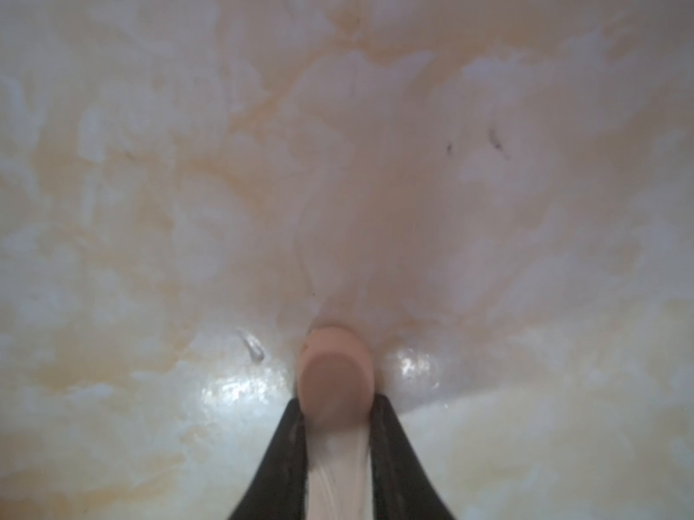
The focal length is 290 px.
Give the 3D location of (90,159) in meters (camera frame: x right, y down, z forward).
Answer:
(-0.068, -0.025, 0.073)

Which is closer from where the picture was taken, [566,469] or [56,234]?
[56,234]

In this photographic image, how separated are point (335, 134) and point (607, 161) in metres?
0.071

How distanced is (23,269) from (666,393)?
0.668 feet

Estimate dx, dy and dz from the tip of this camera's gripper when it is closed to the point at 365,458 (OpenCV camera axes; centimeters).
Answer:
(1.0, 0.7, -0.5)

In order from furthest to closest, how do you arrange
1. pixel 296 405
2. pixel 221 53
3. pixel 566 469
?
pixel 566 469 > pixel 296 405 > pixel 221 53

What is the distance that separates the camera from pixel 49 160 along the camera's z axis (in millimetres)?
73

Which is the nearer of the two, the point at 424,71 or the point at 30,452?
the point at 424,71

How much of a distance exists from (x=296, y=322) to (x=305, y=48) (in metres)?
0.068

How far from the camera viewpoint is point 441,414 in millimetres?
100

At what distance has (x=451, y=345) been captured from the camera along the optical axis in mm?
93

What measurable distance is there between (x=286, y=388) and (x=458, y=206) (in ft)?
0.244

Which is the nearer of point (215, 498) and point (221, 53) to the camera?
point (221, 53)

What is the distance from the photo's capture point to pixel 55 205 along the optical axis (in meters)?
0.076

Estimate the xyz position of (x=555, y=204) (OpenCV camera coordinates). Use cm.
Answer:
(5.6, -1.4, 8.2)

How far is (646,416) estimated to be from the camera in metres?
0.103

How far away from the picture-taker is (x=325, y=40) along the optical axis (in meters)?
0.069

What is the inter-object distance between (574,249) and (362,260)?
6.0cm

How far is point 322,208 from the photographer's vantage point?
80 millimetres

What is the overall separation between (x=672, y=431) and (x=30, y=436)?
0.221m

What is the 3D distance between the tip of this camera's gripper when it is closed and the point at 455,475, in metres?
0.051

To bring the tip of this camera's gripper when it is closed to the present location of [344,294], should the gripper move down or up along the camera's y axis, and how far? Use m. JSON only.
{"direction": "up", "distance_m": 0.040}

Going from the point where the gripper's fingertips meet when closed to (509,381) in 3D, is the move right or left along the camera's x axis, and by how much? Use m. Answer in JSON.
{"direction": "right", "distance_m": 0.057}

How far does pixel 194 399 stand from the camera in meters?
0.095

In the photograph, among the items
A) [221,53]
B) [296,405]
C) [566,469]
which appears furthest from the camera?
[566,469]

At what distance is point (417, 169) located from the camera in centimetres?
7.8

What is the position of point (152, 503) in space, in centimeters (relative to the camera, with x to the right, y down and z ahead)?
(-7.4, 8.6, 10.8)
